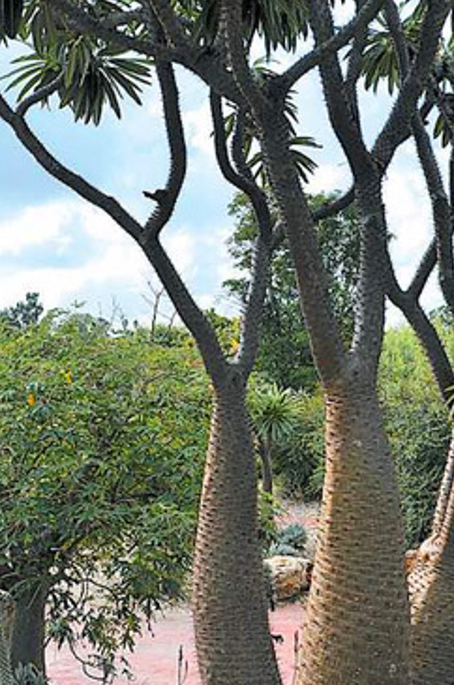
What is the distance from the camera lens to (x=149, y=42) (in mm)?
4091

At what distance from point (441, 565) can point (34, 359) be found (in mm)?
2908

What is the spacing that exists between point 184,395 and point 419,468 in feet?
23.1

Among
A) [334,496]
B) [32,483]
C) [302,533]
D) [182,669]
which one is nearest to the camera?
[334,496]

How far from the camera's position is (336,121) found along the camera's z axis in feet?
13.9

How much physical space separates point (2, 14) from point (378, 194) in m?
1.71

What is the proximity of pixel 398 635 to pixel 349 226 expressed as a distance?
1458 cm

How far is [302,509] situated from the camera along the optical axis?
1903cm

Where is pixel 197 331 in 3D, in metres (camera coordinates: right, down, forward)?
(-0.12, -0.05, 4.59)

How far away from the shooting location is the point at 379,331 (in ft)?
13.9

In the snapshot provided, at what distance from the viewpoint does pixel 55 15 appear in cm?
474

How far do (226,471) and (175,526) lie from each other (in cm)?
171

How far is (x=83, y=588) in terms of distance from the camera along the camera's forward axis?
6917mm

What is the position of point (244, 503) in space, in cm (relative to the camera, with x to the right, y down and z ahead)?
(8, 67, 467)

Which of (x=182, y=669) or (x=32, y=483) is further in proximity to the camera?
(x=182, y=669)

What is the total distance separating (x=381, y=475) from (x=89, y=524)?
2819mm

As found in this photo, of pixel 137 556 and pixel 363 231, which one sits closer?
pixel 363 231

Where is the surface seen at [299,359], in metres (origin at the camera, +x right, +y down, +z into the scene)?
(1.33, 0.30, 20.09)

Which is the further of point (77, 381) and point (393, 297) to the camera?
point (77, 381)

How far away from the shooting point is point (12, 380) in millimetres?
6264

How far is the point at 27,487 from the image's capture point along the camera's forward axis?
20.4ft

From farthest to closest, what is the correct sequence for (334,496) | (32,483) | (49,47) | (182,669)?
(182,669)
(32,483)
(49,47)
(334,496)

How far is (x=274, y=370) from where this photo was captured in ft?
65.0
